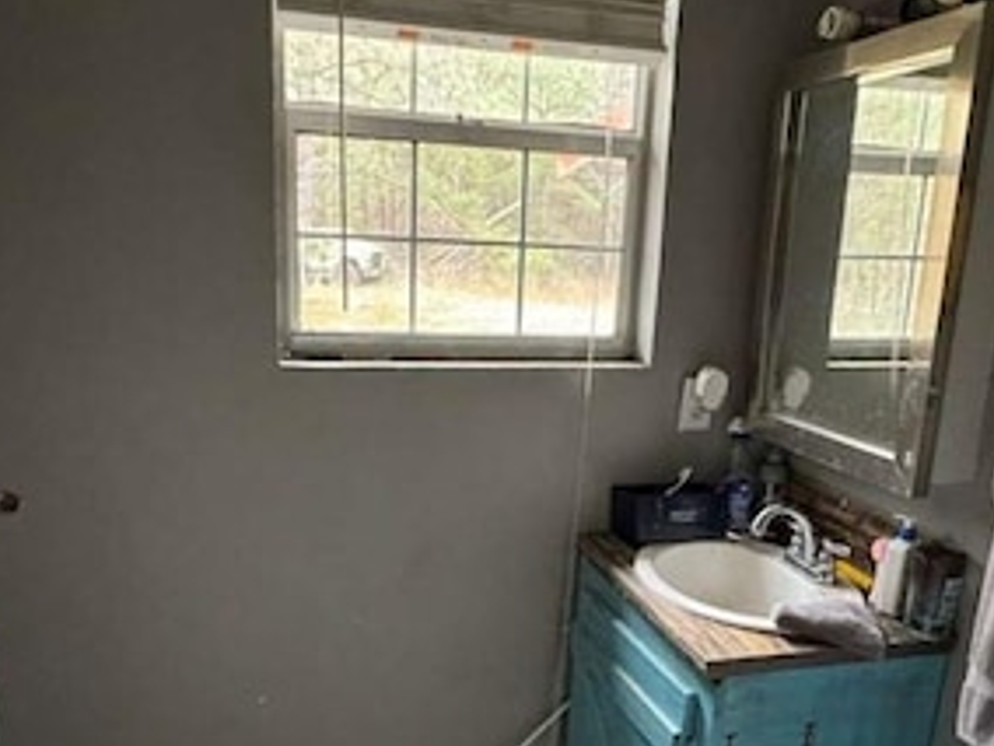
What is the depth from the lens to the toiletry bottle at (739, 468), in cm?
200.2
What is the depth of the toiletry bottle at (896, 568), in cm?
161.8
